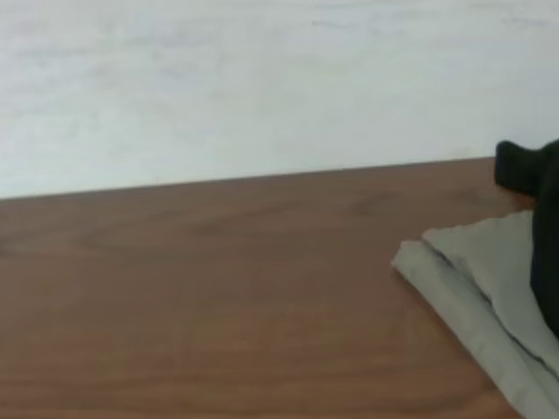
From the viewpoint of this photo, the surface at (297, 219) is 20.7 in away.
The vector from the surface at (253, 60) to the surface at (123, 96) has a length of 5.0 in.
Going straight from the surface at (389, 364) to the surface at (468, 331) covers 2.0 in.
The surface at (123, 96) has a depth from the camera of 23.5 in.
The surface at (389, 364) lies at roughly 13.8 in from the camera.
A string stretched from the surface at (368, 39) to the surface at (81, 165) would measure 12.0 in.
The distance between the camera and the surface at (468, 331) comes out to 13.9 in.
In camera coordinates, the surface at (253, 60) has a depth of 22.2 in.
